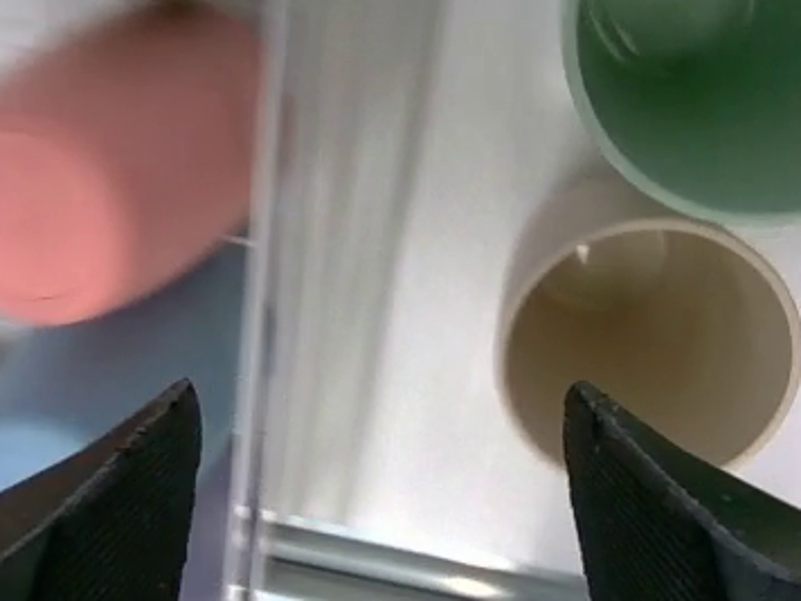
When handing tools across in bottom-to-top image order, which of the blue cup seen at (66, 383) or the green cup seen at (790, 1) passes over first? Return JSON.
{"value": "the blue cup"}
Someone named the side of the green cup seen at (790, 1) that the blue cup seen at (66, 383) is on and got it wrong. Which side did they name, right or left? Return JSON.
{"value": "right"}
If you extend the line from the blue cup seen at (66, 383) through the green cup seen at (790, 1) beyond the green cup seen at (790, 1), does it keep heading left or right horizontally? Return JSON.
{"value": "right"}
